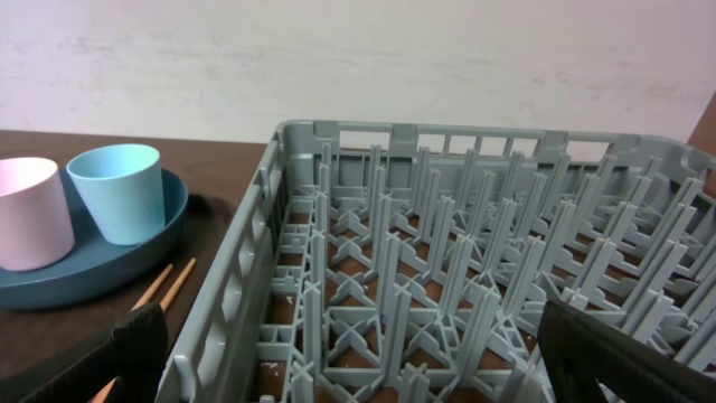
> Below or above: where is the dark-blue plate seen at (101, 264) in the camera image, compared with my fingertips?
above
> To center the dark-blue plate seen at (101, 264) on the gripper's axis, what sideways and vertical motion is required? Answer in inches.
7.8 inches to the left, then 3.5 inches down
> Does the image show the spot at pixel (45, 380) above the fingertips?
no
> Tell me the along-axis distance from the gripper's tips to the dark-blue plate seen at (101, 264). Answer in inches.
6.3 inches
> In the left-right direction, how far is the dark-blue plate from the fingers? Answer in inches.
7.8 inches to the left
